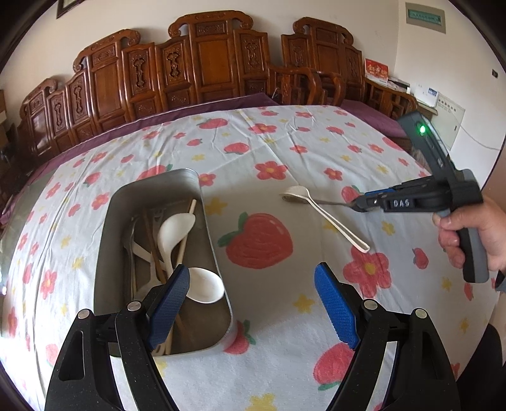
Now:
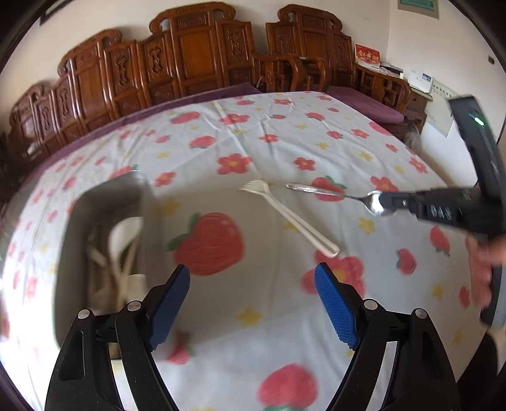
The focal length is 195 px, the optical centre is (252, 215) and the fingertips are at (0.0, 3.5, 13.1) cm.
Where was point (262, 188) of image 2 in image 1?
[305, 192]
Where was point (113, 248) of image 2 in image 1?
[164, 242]
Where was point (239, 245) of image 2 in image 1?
[289, 241]
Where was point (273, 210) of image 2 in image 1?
[314, 212]
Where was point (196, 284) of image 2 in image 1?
[251, 277]
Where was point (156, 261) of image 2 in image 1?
[217, 255]
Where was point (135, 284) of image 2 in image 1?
[193, 277]
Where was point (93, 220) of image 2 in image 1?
[130, 214]
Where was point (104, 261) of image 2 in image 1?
[149, 255]
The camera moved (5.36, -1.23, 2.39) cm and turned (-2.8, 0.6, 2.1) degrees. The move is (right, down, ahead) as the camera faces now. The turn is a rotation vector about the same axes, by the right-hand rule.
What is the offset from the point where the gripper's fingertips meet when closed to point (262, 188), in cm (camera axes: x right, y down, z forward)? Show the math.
Same point in image 1: (305, 192)
Lens distortion: small
With the camera's turn undone = (305, 192) rotated by (2.8, -0.6, -2.1) degrees = (302, 180)
Parallax in x = 302 - 262 = 40 px
Pixels from centre = 302 - 252 = 50 px
Depth = (focal length · move right - pixels from centre · move ahead) / parallax = (195 · 5.36 - 50 · 2.39) / 40 = (1045.2 - 119.5) / 40 = 925.7 / 40 = 23.1 cm
Right of the camera = (x - centre x) · depth / focal length = (262 - 252) · 23.1 / 195 = 1.2 cm
Down from the camera = (y - centre y) · depth / focal length = (188 - 215) · 23.1 / 195 = -3.2 cm
Offset = (right, down, depth) - fingertips = (1.2, -3.2, 23.1) - (0.0, 3.5, 13.1) = (1.2, -6.7, 10.0) cm
Between the fingers? no
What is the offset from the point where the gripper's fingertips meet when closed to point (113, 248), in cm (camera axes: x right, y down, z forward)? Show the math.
Same point in image 1: (164, 242)
Lens distortion: too large to triangulate
Depth ≈ 16.5 cm
Right of the camera ≈ -14.7 cm
Down from the camera ≈ 3.5 cm
Offset = (right, down, depth) - fingertips = (-14.7, 3.5, 16.5) - (0.0, 3.5, 13.1) = (-14.7, 0.0, 3.4) cm
Between the fingers? no
